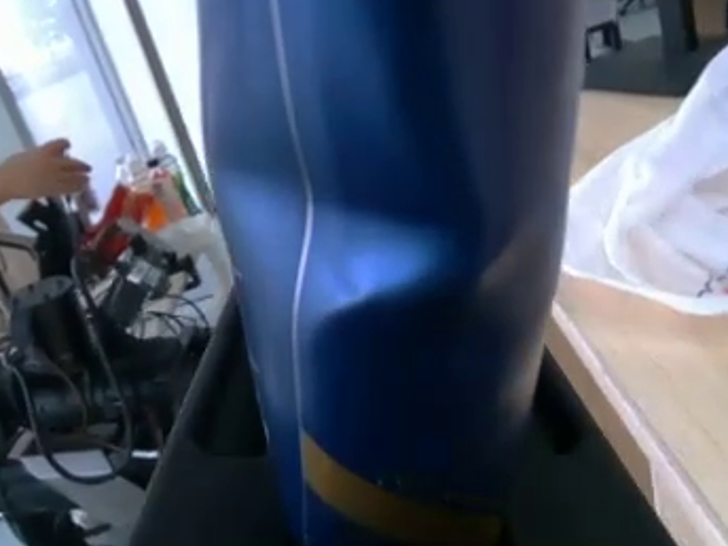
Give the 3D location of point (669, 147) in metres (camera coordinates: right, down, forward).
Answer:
(0.238, -0.098, 0.559)

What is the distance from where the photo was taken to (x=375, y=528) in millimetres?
65

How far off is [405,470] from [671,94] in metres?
0.92

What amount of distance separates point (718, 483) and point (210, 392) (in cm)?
32.2

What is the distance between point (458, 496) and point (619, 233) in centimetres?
48.7

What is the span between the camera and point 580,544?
0.231ft

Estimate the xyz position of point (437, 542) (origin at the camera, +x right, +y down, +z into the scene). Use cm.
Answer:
(0.7, 2.6, 6.7)

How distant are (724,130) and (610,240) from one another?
155 millimetres

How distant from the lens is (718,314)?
1.454 ft

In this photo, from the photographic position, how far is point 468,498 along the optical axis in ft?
0.22

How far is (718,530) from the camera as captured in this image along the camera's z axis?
31.5 centimetres

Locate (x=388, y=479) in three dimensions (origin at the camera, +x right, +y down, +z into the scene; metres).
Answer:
(0.002, 0.019, 0.063)

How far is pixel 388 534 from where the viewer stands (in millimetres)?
66

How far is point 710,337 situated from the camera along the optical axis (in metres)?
0.43

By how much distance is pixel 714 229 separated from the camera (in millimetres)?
525

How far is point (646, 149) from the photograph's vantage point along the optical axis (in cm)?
56.1
